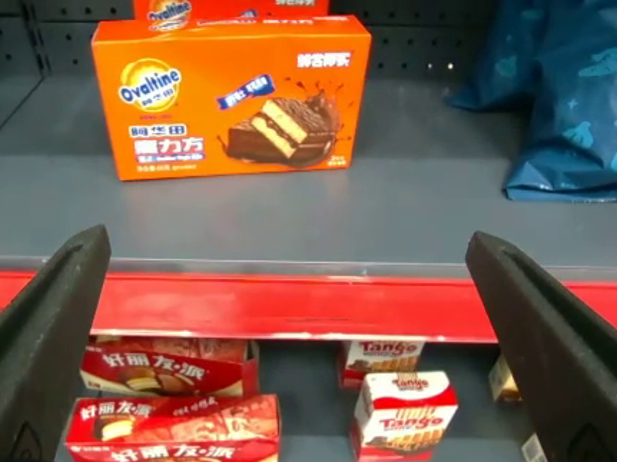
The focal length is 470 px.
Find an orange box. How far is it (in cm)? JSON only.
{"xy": [234, 92], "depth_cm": 32.3}
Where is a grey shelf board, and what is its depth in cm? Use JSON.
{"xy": [380, 219], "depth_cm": 33.0}
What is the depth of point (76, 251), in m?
0.108
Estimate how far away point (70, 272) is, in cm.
10.0
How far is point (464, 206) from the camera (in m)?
0.339
